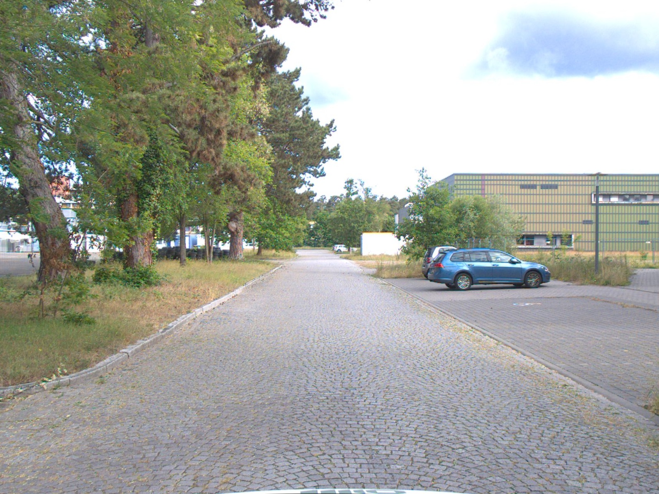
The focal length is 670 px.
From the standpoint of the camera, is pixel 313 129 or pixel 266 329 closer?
pixel 266 329

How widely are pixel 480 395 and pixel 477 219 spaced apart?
67.1m

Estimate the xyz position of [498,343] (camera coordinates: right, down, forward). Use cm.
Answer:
(292, 158, 1158)

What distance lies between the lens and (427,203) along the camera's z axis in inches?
1421

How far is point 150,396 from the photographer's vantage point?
7056mm

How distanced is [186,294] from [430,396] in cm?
1232

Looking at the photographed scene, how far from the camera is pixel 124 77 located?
9.18 meters

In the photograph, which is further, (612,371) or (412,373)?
(612,371)

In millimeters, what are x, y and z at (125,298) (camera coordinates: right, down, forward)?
(-4655, 1116, 15127)

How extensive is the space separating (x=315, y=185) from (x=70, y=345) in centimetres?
4057

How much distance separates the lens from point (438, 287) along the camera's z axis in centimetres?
2647

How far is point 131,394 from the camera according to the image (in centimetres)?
720

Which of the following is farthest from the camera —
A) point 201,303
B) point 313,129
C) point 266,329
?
point 313,129

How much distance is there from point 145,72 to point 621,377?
7.15 meters

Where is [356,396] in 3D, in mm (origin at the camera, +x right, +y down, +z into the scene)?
(279, 1456, 6821)

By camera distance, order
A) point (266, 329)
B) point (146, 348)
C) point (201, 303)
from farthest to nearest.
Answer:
point (201, 303) > point (266, 329) > point (146, 348)

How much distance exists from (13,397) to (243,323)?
702 centimetres

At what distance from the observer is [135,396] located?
7.05 m

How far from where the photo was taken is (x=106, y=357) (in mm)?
9170

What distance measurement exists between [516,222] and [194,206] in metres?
50.6

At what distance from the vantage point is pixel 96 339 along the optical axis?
9587 mm

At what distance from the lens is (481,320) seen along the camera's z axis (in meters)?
15.2
